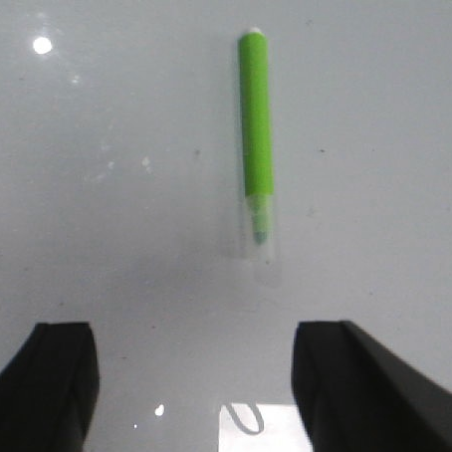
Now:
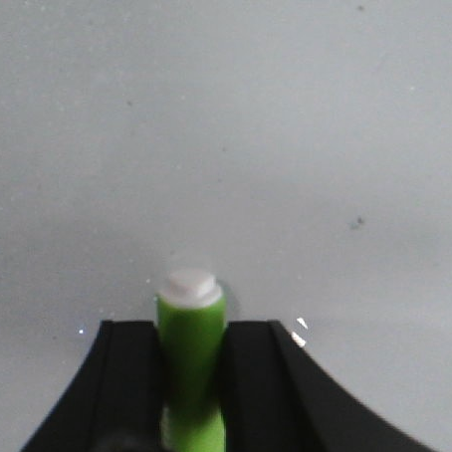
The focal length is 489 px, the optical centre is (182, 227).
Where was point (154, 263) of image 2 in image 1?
[222, 43]
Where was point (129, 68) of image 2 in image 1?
out of view
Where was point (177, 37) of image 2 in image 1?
out of view
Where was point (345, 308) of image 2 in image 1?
[304, 61]
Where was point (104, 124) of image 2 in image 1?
out of view
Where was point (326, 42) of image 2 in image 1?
out of view
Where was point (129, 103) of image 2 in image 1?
out of view
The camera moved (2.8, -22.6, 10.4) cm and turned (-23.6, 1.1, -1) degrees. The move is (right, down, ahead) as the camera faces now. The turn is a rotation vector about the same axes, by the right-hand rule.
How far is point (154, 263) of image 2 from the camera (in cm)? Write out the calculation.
Same point in image 1: (222, 43)
Lens distortion: small
Without the rotation = (222, 43) rotated by (23.6, -1.1, 1) degrees = (229, -247)
Shift in y = -247 - 263 = -510 px
Pixels from centre = -247 - 227 = -474 px
Depth = (focal length · move down - pixels from centre · move ahead) / shift = (489 · (-22.6) - (-474) · 10.4) / (-510) = (-11051.4 - (-4929.6)) / (-510) = -6121.8 / (-510) = 12.0 cm
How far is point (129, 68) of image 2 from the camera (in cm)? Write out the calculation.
Same point in image 1: out of view, so can't triangulate
Depth by eye ≈ 10.9 cm
